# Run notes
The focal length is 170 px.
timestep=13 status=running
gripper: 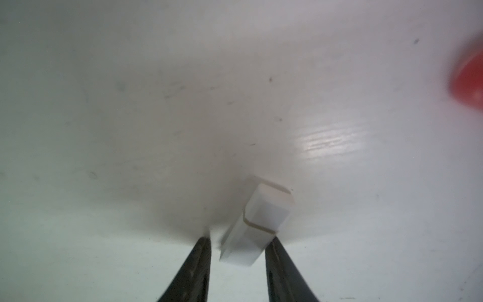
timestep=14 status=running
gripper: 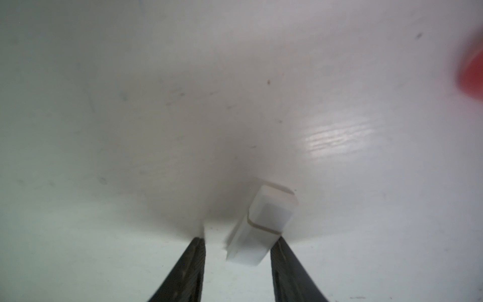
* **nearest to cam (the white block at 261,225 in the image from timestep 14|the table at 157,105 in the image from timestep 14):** the table
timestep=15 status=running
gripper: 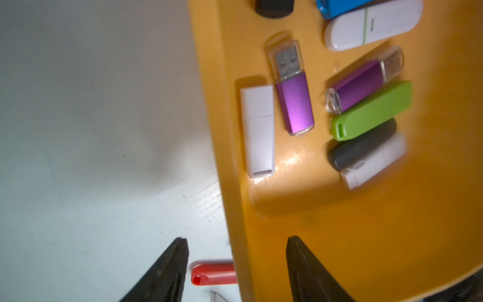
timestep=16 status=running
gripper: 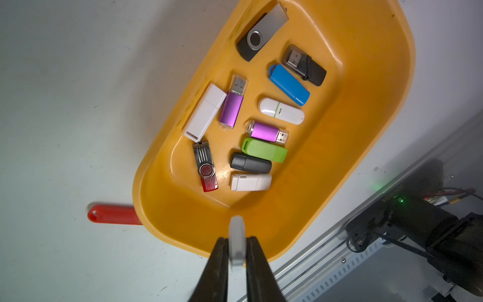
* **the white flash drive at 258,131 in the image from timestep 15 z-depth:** 10.6 centimeters
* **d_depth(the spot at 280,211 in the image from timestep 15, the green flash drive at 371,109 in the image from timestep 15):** 2.7 centimeters
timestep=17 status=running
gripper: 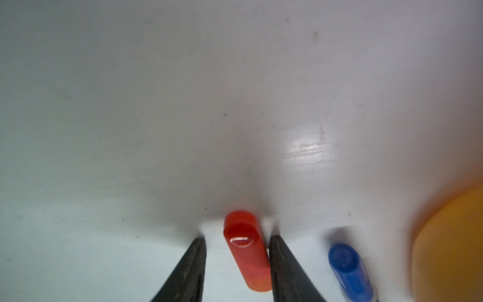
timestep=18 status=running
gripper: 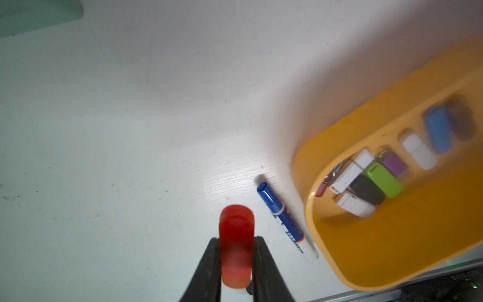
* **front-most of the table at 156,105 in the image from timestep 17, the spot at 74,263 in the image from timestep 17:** the table at 156,105 in the image from timestep 17
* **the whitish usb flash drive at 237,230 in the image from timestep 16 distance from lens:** 8.4 centimeters
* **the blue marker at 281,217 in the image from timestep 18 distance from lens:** 19.4 centimeters
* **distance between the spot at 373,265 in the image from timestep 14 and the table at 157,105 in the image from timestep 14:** 13.7 centimeters
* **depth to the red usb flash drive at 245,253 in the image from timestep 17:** 8.3 centimeters
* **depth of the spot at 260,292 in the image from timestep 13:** 11.4 centimeters
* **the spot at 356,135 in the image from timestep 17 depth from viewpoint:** 6.2 centimeters
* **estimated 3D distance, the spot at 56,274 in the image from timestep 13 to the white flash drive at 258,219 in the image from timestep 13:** 15.5 centimeters
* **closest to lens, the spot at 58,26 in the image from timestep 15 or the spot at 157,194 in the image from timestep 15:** the spot at 58,26 in the image from timestep 15
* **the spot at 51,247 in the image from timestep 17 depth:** 9.9 centimeters
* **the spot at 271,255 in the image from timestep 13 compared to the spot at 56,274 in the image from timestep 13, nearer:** the spot at 271,255 in the image from timestep 13
